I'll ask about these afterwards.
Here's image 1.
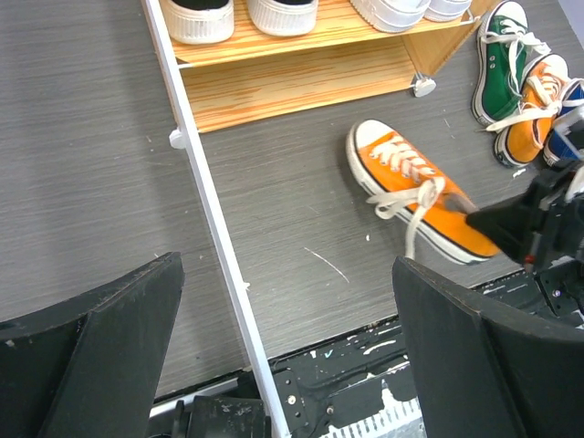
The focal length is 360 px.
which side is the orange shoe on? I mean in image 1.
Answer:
right
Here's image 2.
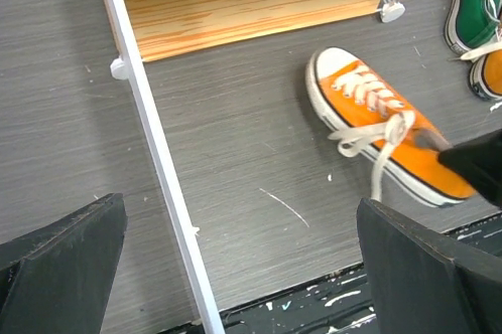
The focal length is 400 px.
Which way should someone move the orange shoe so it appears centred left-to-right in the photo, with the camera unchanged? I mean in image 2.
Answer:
left
